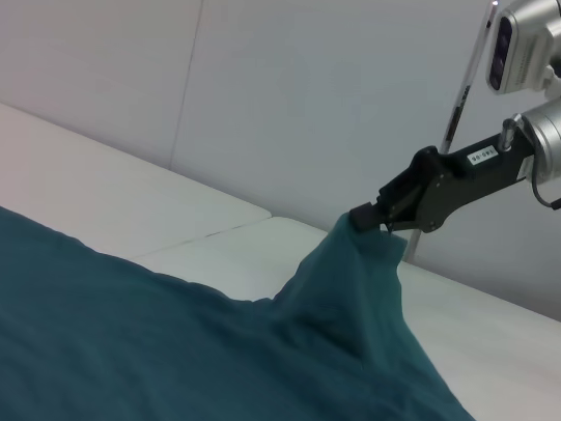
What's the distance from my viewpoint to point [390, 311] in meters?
From the lens, point [390, 311] is about 0.515 m away.
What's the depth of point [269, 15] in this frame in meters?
The z-distance from the camera to point [269, 15] is 0.859 m.
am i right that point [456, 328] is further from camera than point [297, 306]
yes
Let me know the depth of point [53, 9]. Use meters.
The camera is separated from point [53, 9] by 1.003 m.
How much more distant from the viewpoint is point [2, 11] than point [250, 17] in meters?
The camera's distance to point [2, 11] is greater than its distance to point [250, 17] by 0.172 m.
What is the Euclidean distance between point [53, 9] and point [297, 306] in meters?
The straight-line distance between point [53, 9] and point [297, 306] is 0.724 m.
